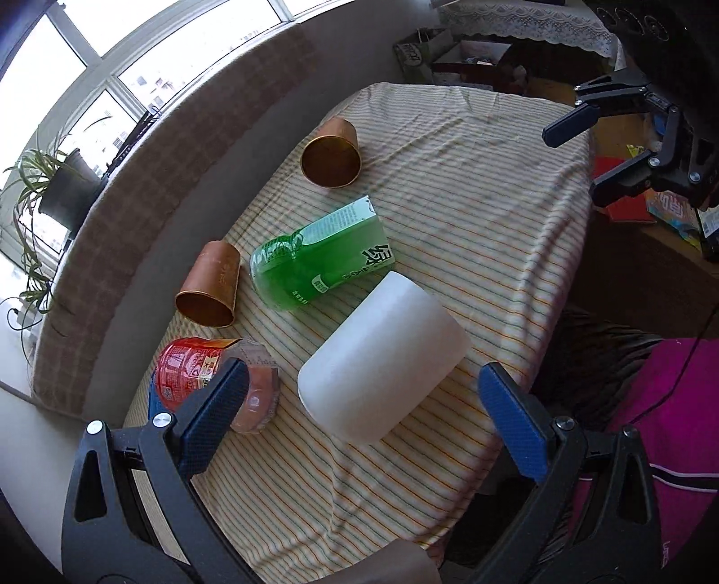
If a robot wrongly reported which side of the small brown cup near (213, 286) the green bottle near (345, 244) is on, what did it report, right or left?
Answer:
left
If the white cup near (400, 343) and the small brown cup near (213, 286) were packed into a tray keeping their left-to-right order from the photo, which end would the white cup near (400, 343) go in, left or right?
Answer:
right
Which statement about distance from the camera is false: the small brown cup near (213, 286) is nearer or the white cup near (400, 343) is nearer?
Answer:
the small brown cup is nearer
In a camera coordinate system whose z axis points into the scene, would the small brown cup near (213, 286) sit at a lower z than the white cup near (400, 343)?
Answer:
no
